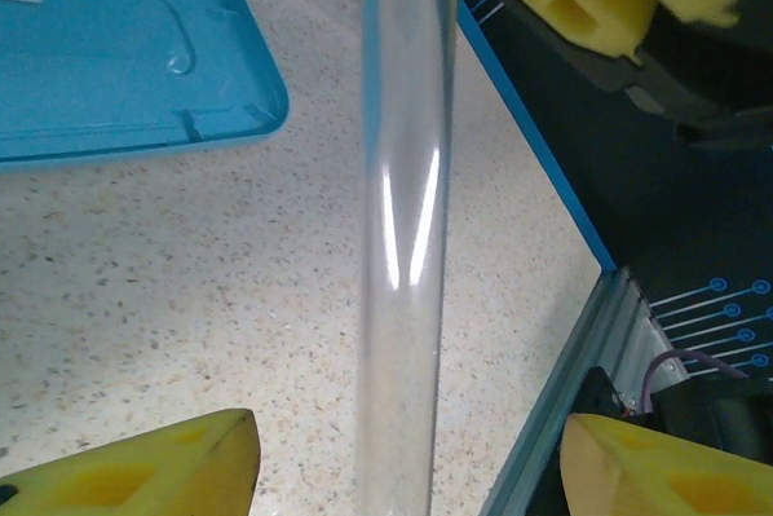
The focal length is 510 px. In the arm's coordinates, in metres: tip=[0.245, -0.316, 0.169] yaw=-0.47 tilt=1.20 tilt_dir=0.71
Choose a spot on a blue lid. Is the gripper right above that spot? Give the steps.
Blue lid: at (127, 49)
Going straight down, the gripper lands at: (123, 505)
Error right in the image: about -0.063 m
Error up in the image: about 0.205 m
Image right, in the arm's axes = (cos(yaw), sin(yaw)) = (cos(-0.47), sin(-0.47)) = (0.892, -0.453)
Image up, in the arm's axes = (-sin(yaw), cos(yaw)) = (0.453, 0.892)
Move = error right * image right + error up * image up = -0.063 * (0.892, -0.453) + 0.205 * (0.453, 0.892) = (0.037, 0.211) m
Goal = tip + move = (0.245, -0.316) + (0.037, 0.211) = (0.282, -0.105) m
Distance to move = sqrt(0.037^2 + 0.211^2) = 0.214 m
Lined up (within 0.02 m)? 0.214 >= 0.02, so no
